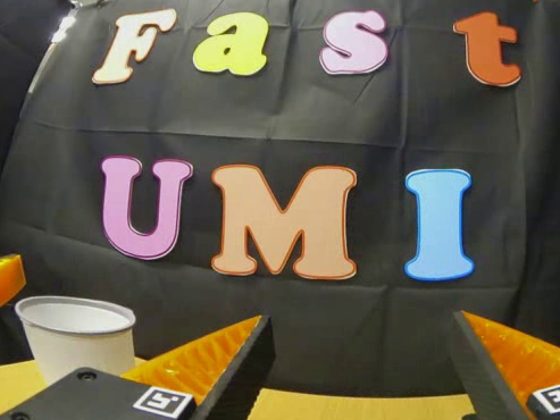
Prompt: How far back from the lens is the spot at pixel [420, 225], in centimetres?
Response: Around 72.4 centimetres.

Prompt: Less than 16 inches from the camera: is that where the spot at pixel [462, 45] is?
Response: No

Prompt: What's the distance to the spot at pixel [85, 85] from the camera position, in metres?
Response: The depth is 0.955 metres.

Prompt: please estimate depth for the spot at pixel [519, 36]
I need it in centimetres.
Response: Around 75.1 centimetres.

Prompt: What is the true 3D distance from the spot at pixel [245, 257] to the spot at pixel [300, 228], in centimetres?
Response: roughly 13.7 centimetres

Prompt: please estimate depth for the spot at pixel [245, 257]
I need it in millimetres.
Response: It's roughly 775 millimetres from the lens.

